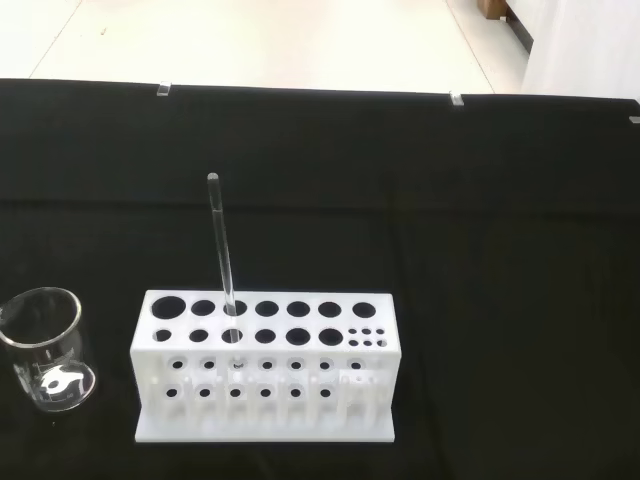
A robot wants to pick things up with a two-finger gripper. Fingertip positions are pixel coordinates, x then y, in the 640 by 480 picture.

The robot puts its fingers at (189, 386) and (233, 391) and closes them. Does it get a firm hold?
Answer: No

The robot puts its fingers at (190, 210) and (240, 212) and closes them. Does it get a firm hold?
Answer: Yes

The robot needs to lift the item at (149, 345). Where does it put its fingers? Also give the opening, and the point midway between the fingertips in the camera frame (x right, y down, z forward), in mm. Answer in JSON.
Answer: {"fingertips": [[187, 195], [253, 208]], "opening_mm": 51, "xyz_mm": [-76, -29, 459]}

